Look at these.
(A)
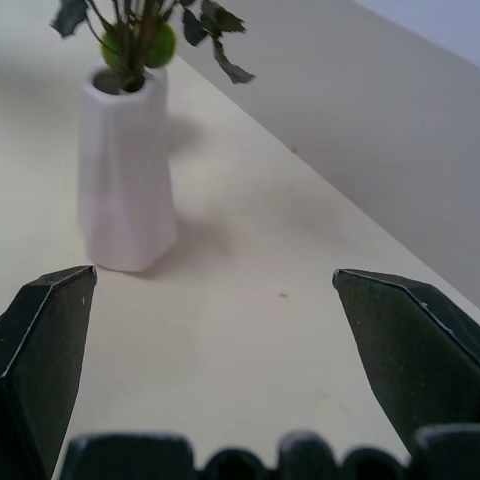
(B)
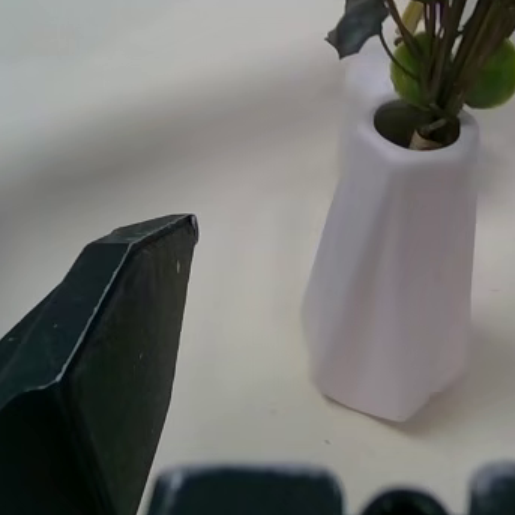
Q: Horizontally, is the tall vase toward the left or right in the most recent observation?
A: Right.
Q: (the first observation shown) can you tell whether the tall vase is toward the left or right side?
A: Left.
